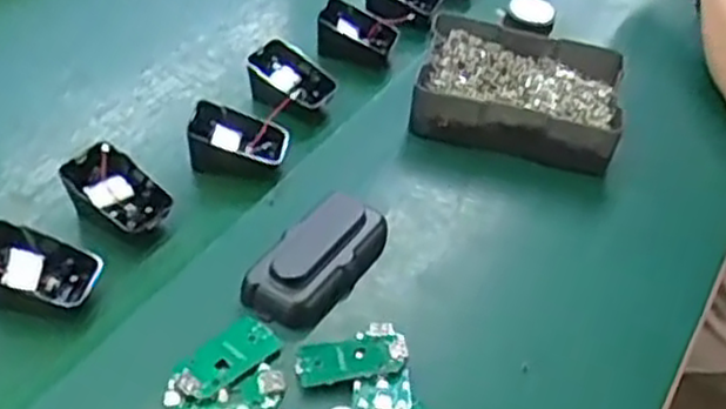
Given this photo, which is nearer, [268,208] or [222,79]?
[268,208]

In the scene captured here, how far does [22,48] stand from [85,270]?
305 mm

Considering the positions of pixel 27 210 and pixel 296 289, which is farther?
pixel 27 210

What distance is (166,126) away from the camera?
26.63 inches

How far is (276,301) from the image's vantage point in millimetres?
525

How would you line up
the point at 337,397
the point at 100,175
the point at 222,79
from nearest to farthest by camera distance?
the point at 337,397
the point at 100,175
the point at 222,79

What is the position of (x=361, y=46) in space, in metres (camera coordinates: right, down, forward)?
(-0.001, -0.137, 0.747)

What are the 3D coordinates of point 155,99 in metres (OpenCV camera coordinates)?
(-0.166, -0.085, 0.701)

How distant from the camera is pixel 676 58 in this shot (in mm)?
876

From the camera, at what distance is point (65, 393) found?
48.8 centimetres

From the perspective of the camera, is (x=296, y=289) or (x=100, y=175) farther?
(x=100, y=175)

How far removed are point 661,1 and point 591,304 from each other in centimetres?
42.1

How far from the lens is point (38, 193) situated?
62.1cm

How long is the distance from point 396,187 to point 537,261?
0.12 m

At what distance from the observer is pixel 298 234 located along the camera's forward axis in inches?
21.60

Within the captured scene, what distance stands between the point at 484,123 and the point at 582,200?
0.10 meters

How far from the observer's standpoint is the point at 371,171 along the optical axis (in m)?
0.65

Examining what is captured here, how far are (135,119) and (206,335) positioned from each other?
0.22 meters

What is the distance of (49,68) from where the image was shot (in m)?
0.73

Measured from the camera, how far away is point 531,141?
25.48 inches

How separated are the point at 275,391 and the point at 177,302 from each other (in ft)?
0.33

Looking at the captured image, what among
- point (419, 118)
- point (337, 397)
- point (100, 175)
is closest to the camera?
point (337, 397)

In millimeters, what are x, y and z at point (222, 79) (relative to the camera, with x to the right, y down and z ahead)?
(-118, -106, 734)
